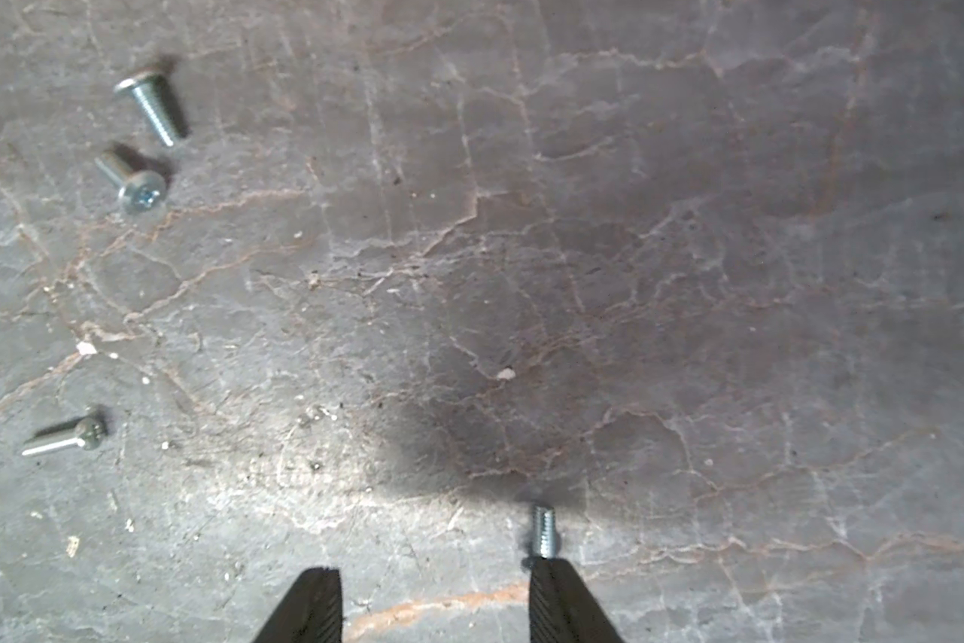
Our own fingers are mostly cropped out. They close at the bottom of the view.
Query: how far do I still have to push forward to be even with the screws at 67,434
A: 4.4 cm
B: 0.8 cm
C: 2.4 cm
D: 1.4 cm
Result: A: 4.4 cm
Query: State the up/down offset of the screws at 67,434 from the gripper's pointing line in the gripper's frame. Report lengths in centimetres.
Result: up by 0.2 cm
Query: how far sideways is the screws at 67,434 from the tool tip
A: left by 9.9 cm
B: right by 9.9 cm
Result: A: left by 9.9 cm
